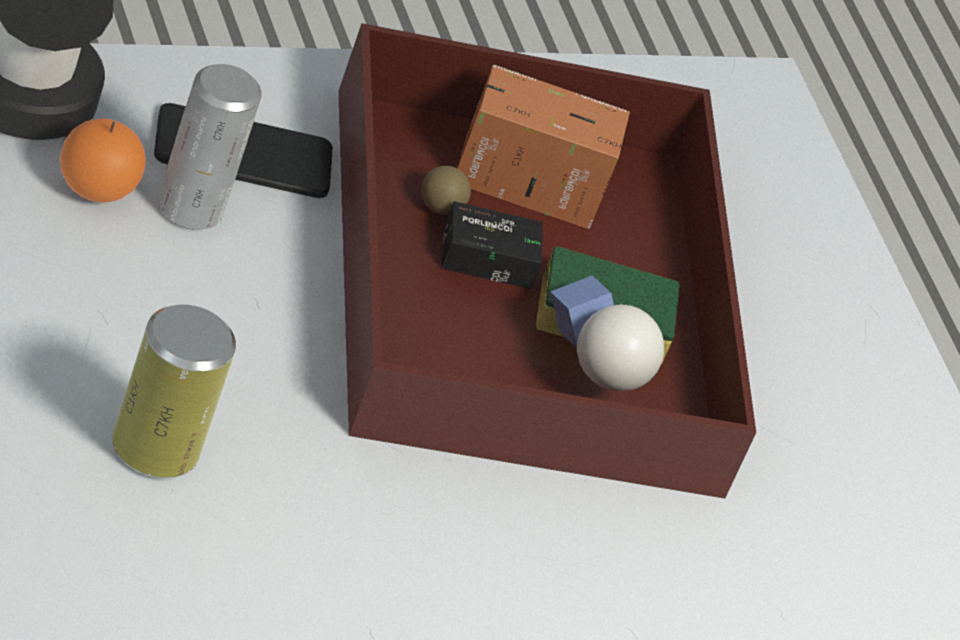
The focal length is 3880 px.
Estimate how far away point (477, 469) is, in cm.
293.9
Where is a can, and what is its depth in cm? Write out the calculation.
Pixel: (173, 391)
Edges: (145, 474), (201, 307)
Span in pixels = sqrt((201 - 145)^2 + (474 - 307)^2) = 176 px
Actual span ≈ 13.3 cm
Distance = focal length * actual span / span in pixels = 3880 * 13.3 / 176 = 293.2 cm
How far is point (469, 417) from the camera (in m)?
2.918
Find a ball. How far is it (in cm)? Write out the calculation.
Pixel: (444, 189)
Edges: (424, 201), (466, 177)
Span in pixels = sqrt((466 - 424)^2 + (201 - 177)^2) = 48 px
Actual span ≈ 3.8 cm
Distance = focal length * actual span / span in pixels = 3880 * 3.8 / 48 = 307.2 cm
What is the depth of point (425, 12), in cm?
462.5
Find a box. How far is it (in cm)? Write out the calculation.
Pixel: (492, 245)
Edges: (443, 233), (541, 256)
Span in pixels = sqrt((541 - 443)^2 + (256 - 233)^2) = 101 px
Actual span ≈ 8.0 cm
Distance = focal length * actual span / span in pixels = 3880 * 8.0 / 101 = 307.3 cm
